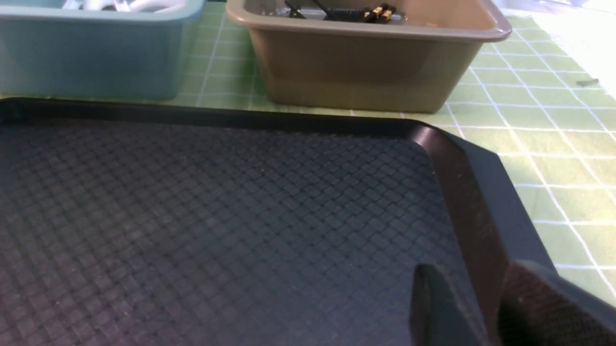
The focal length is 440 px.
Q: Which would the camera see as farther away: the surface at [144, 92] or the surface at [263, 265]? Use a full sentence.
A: Between the surface at [144, 92] and the surface at [263, 265], the object deeper in the scene is the surface at [144, 92].
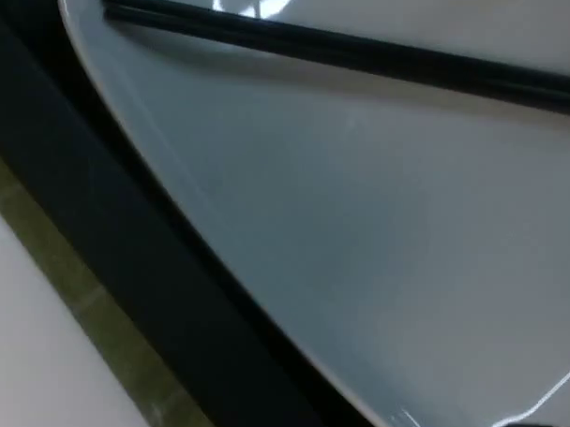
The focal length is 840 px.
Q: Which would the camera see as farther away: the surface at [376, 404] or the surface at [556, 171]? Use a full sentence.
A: Between the surface at [376, 404] and the surface at [556, 171], the object deeper in the scene is the surface at [556, 171].
